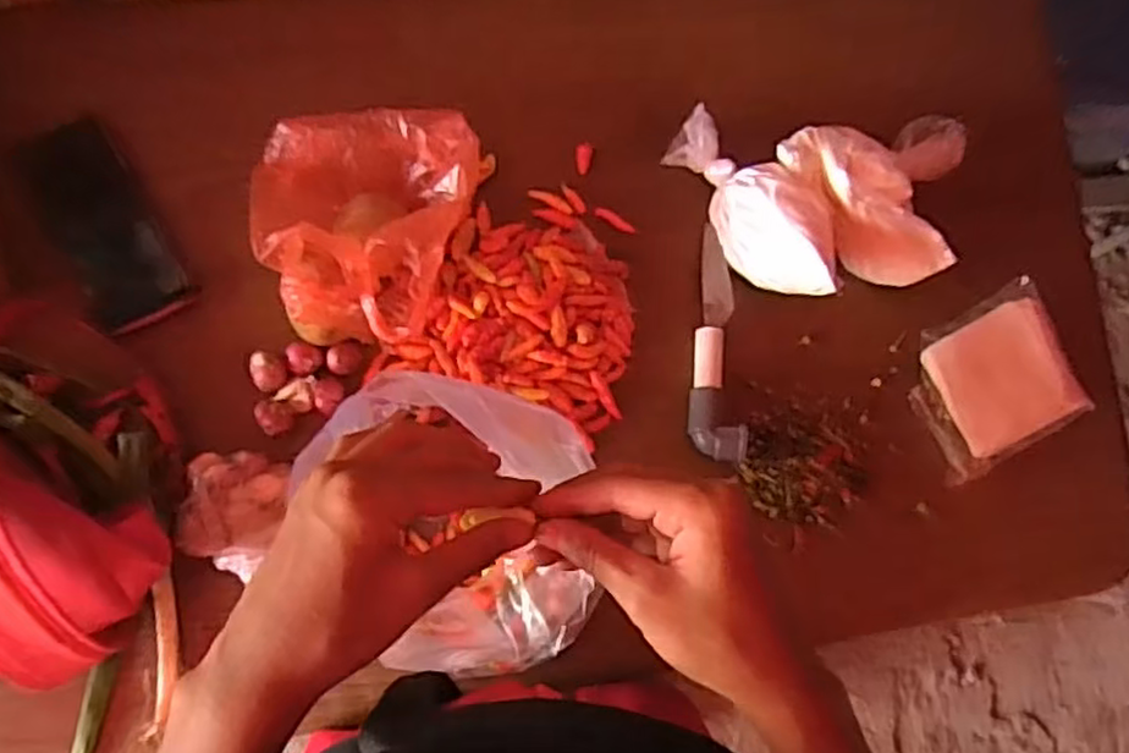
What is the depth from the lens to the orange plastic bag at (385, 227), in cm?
62.4
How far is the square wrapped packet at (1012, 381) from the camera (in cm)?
71.5
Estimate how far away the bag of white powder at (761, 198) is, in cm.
67.8
